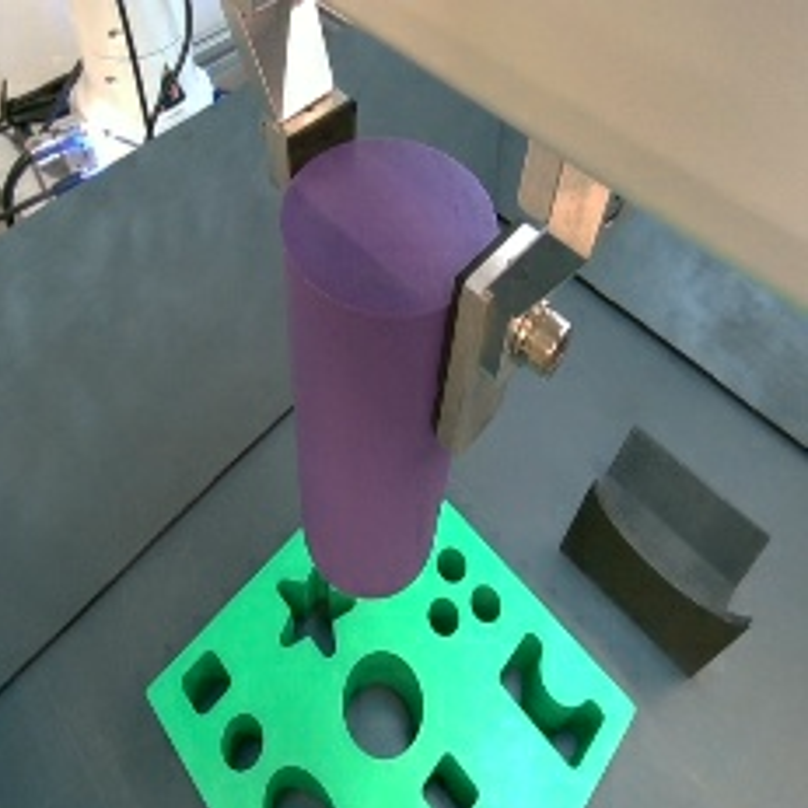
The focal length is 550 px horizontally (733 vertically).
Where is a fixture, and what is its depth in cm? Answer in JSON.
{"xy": [666, 547], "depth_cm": 45.9}
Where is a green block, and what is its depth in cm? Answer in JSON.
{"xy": [404, 725], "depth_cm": 38.8}
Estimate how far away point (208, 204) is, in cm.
46.1
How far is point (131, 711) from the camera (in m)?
0.396
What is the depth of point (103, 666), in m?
0.411
